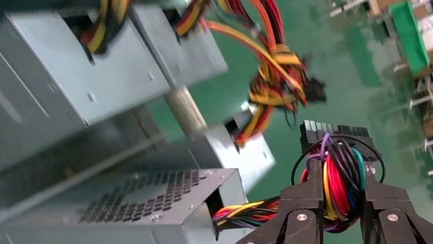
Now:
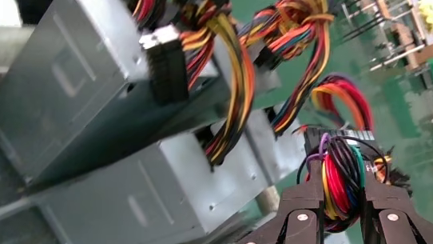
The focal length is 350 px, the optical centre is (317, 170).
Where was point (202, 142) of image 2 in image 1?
[75, 28]
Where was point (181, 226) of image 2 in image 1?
[59, 120]
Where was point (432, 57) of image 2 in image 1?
[394, 2]
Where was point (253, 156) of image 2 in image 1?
[149, 54]
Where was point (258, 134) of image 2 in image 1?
[155, 32]
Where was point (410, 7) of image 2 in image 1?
out of view
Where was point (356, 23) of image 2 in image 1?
out of view
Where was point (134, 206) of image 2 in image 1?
[3, 100]
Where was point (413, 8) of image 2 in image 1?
out of view
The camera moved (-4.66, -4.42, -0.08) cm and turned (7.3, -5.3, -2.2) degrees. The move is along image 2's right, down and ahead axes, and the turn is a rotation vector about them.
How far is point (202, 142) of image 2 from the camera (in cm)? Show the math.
In image 1: (75, 28)
Lens distortion: small
Without the rotation = (75, 28) rotated by (-7.3, 5.3, 2.2) degrees = (133, 76)
Disparity in x = 133 - 202 = -69 px
Pixels from centre = 133 - 317 = -184 px
Depth = (focal length × move right - pixels from centre × move ahead) / disparity = (350 × (-4.66) - (-184) × (-0.08)) / (-69) = (-1631 - 14.72) / (-69) = -1645.72 / (-69) = 23.9 cm
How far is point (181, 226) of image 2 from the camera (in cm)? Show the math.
In image 1: (59, 120)
Lens distortion: small
Without the rotation = (59, 120) rotated by (-7.3, 5.3, 2.2) degrees = (109, 158)
Disparity in x = 109 - 181 = -72 px
Pixels from centre = 109 - 317 = -208 px
Depth = (focal length × move right - pixels from centre × move ahead) / disparity = (350 × (-4.66) - (-208) × (-0.08)) / (-72) = (-1631 - 16.64) / (-72) = -1647.64 / (-72) = 22.9 cm
